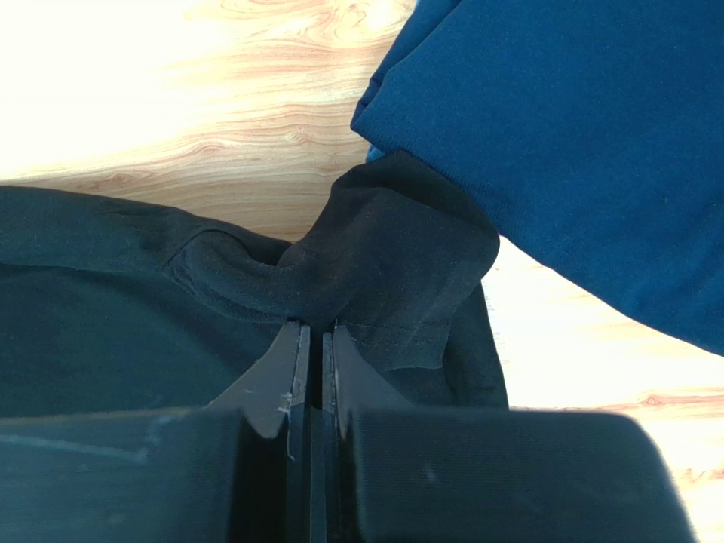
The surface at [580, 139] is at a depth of 0.219 m.
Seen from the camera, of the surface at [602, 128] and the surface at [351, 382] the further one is the surface at [602, 128].
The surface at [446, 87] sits 0.218 m from the camera.
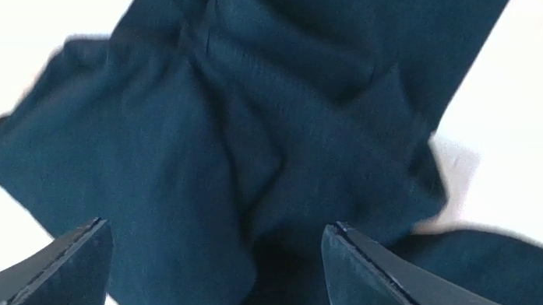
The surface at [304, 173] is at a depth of 0.227 m.
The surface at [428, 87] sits 0.223 m from the camera.
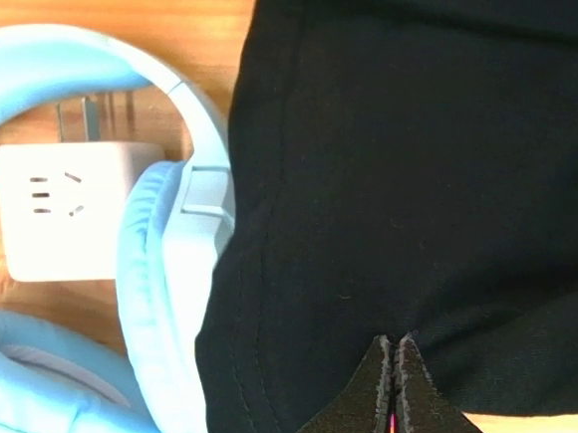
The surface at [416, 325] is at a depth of 0.258 m.
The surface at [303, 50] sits 0.298 m from the camera.
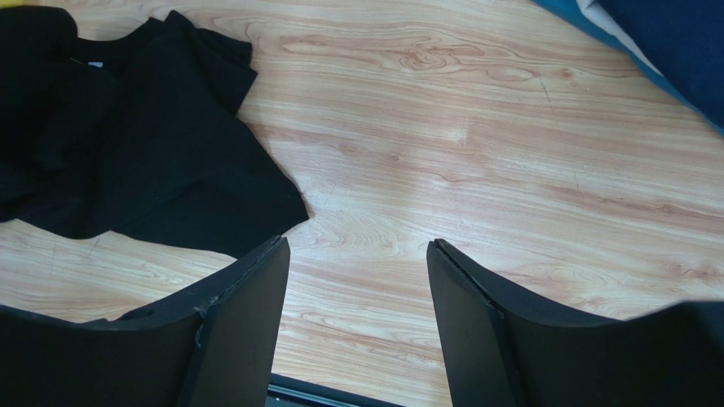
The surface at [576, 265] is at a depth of 0.358 m.
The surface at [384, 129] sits 0.375 m from the camera.
